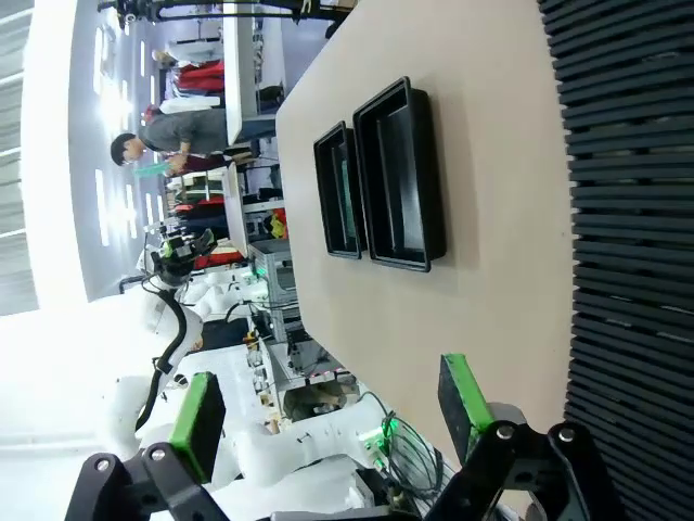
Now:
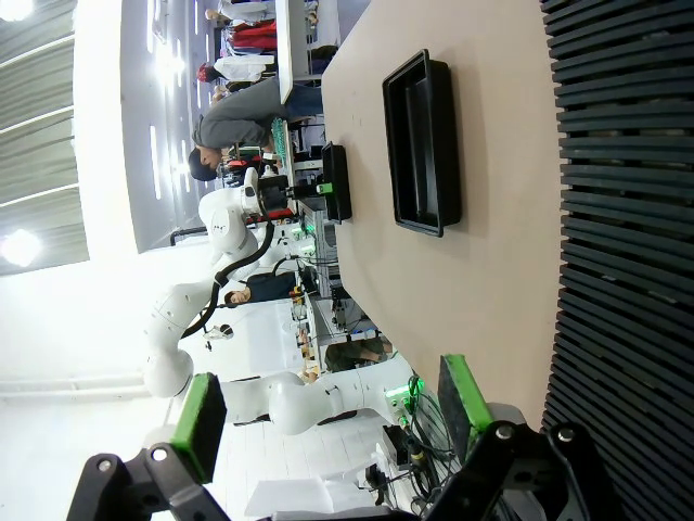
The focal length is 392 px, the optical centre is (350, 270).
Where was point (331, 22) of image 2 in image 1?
[276, 63]
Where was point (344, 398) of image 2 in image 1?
[316, 445]
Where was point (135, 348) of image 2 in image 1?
[88, 400]
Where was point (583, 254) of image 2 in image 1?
[598, 277]
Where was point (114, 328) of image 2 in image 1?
[66, 379]
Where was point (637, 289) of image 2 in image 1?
[655, 305]
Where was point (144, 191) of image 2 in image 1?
[92, 237]
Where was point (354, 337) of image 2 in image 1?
[312, 380]
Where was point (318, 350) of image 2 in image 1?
[276, 396]
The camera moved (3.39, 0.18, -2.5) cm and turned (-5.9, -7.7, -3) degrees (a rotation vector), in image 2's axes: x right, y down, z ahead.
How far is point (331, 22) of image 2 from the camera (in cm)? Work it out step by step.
Match in image 1: (276, 63)
Lens distortion: too large to triangulate
Estimated depth ≈ 402.4 cm
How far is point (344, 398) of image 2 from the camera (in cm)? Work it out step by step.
Match in image 1: (316, 445)
Lens distortion: too large to triangulate
Estimated depth ≈ 97.9 cm
